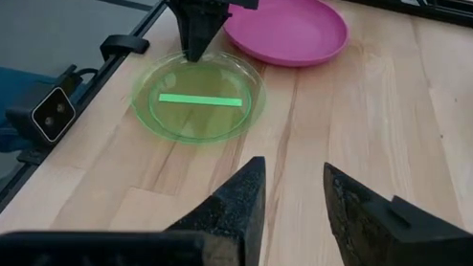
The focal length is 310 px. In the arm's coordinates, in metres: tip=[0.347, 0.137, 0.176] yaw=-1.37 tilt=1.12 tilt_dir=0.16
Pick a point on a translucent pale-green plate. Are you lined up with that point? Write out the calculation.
Translucent pale-green plate: at (197, 99)
Where the gripper would land if lowered vertically: below the image
Gap right in the image: about -0.071 m
Gap up in the image: about 0.209 m
Image right, in the arm's axes = (cos(yaw), sin(yaw)) = (cos(-1.37), sin(-1.37)) = (0.199, -0.980)
Image up, in the arm's axes = (-sin(yaw), cos(yaw)) = (0.980, 0.199)
Move = gap right * image right + gap up * image up = -0.071 * (0.199, -0.980) + 0.209 * (0.980, 0.199) = (0.191, 0.111) m
New position = tip + move = (0.347, 0.137) + (0.191, 0.111) = (0.538, 0.248) m
Length of the move = sqrt(0.191^2 + 0.111^2) = 0.221 m
Lined up (within 0.02 m)? 0.221 >= 0.02, so no
